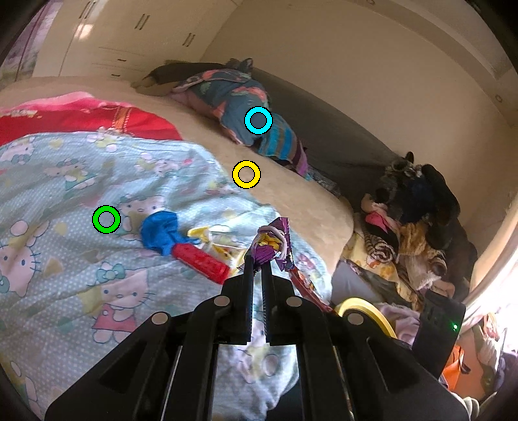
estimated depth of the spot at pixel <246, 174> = 30.5 inches
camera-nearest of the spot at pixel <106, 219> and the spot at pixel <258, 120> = the spot at pixel <106, 219>
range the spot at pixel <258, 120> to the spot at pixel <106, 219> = 39.3 inches
